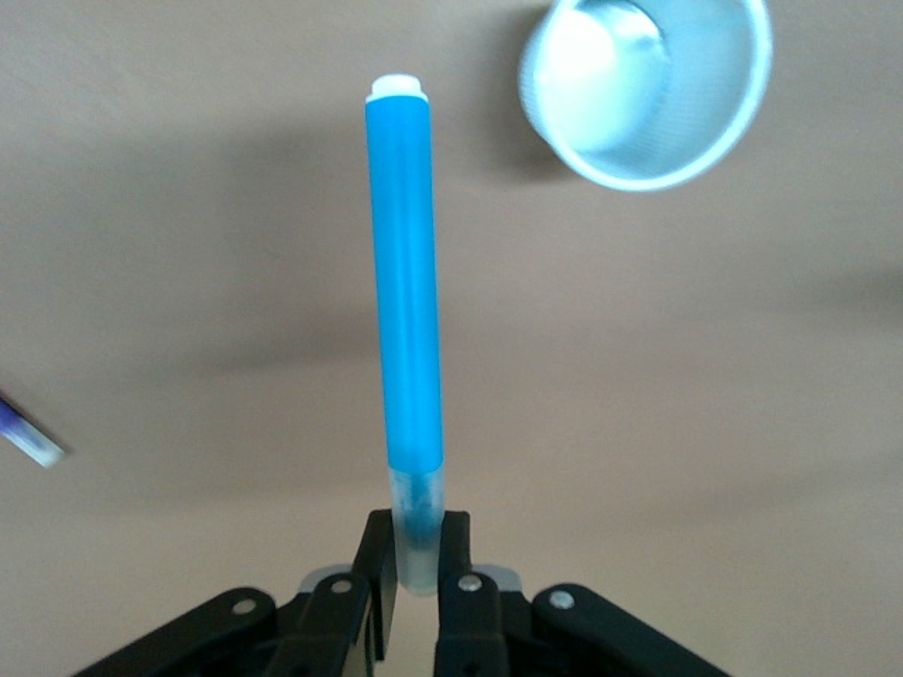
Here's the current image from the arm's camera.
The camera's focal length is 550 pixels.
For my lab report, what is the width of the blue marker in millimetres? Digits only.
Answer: 14
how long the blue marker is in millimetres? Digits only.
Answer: 127
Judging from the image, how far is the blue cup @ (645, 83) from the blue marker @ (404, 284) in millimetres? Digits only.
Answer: 241
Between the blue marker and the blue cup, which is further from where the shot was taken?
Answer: blue cup
